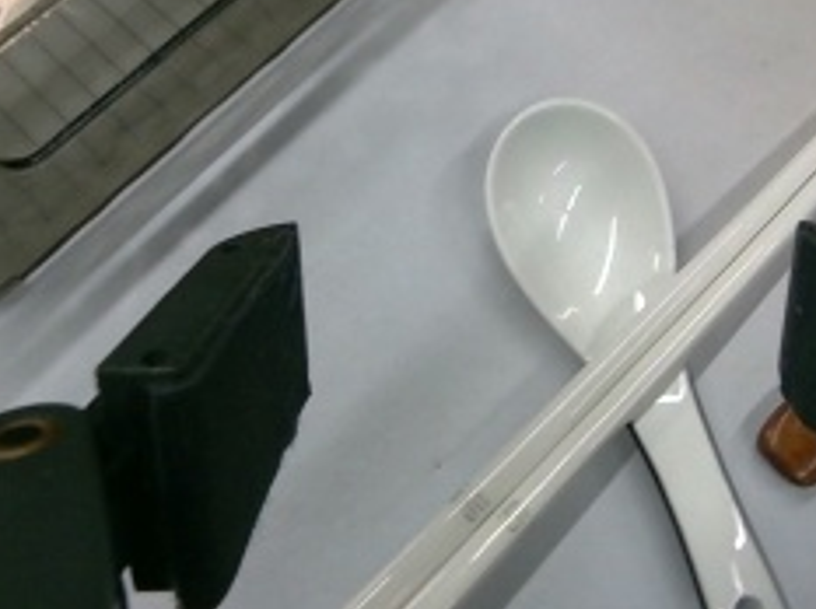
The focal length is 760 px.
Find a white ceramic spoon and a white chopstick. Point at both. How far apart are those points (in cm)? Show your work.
White ceramic spoon: pixel (579, 204), depth ≈ 18.2 cm
White chopstick: pixel (425, 582), depth ≈ 16.2 cm
Offset in the image plane ≈ 8.9 cm
Depth offset = 18.2 - 16.2 = 2.0 cm
Distance = √(offset in the image plane² + depth offset²) = √(8.9² + 2.0²) = 9.1 cm
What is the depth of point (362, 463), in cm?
17.3
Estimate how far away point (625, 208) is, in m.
0.18
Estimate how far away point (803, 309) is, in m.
0.09
